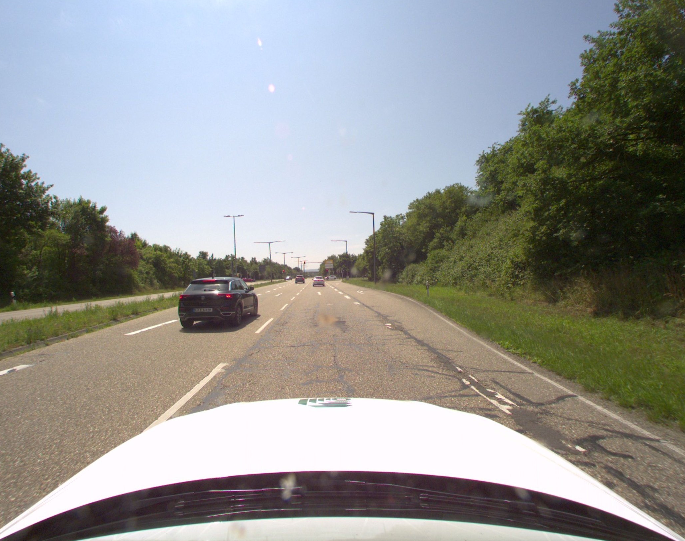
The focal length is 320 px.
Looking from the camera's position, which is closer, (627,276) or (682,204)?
(682,204)

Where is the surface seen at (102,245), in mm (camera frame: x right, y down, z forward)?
(-29767, -3068, 37715)

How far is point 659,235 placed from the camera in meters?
12.0

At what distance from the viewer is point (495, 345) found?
6921 mm

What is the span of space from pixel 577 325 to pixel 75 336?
43.5 ft

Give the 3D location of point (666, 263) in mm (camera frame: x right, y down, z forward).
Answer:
(9318, -193, 10040)

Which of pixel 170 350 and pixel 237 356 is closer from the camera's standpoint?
pixel 237 356

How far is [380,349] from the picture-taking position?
647 centimetres

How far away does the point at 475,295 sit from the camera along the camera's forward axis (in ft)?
67.8

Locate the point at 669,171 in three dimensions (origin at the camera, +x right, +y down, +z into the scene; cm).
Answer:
(1063, -318, 1140)

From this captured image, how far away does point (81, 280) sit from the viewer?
31.3m

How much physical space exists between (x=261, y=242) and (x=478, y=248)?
5155cm

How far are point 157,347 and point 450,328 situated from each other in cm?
725

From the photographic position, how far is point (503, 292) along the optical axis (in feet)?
59.2

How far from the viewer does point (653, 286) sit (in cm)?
964

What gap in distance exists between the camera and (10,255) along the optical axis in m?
24.8

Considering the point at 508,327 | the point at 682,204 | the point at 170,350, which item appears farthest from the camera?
the point at 682,204

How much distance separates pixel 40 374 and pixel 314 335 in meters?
5.31

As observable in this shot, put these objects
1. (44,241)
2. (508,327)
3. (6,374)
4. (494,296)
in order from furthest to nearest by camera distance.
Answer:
(44,241) > (494,296) > (508,327) > (6,374)

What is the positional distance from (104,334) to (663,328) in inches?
564

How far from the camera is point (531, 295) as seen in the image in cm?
1602

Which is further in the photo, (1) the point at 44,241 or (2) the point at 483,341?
(1) the point at 44,241

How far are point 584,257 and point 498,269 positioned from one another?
6.25 m
